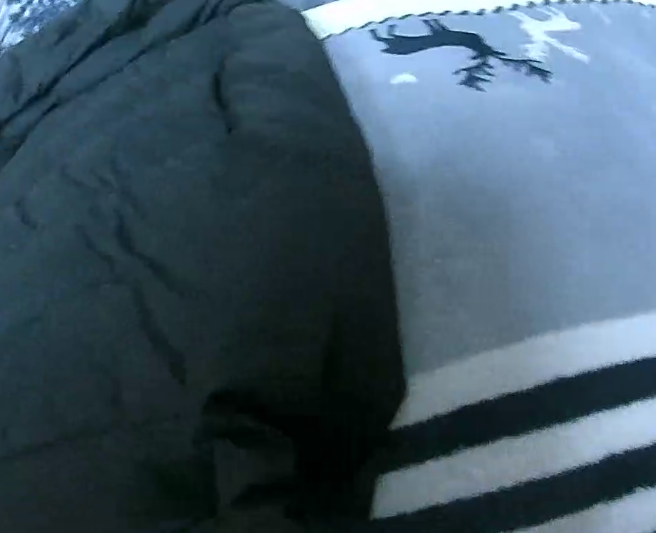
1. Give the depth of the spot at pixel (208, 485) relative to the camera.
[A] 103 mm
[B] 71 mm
A
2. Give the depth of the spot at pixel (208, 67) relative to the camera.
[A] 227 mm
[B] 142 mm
A
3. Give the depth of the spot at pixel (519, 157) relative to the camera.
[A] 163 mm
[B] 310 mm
A
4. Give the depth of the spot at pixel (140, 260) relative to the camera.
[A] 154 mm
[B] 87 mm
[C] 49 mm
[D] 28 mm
A
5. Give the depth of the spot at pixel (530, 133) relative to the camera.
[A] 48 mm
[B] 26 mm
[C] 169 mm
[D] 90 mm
C
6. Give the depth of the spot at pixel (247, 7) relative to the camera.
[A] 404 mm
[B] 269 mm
B
